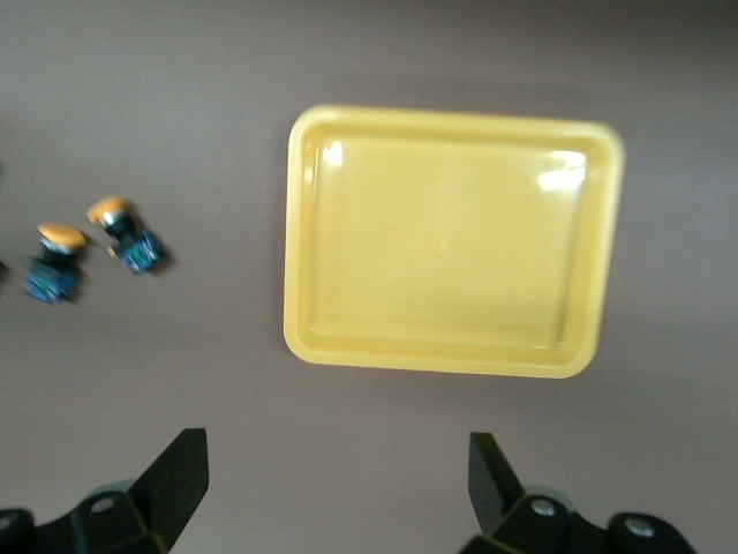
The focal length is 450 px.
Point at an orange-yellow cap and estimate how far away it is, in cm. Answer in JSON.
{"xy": [113, 204], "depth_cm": 46.5}
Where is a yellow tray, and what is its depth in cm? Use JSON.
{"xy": [450, 236], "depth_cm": 48.4}
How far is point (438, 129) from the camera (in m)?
0.448
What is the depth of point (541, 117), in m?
0.463
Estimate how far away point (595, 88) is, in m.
0.457
